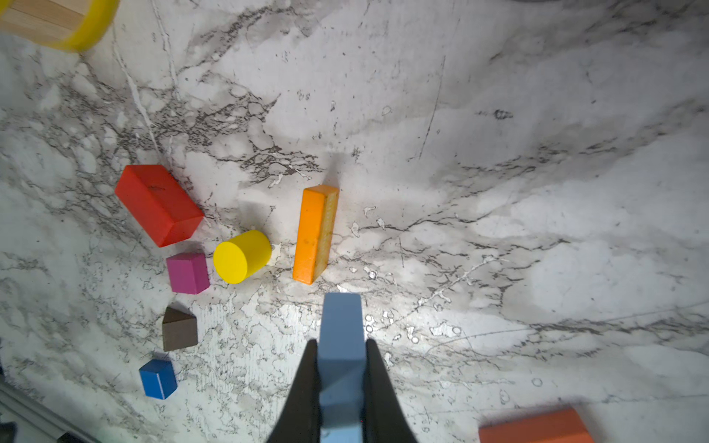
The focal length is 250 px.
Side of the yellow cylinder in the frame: left.
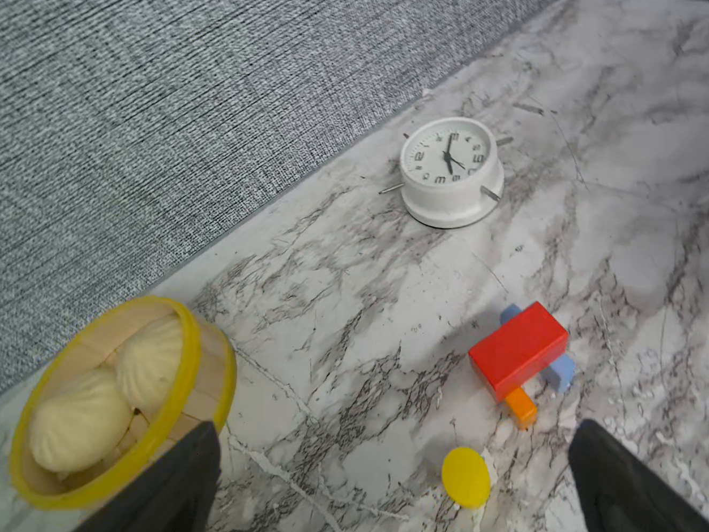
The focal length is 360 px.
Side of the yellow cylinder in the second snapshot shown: right.
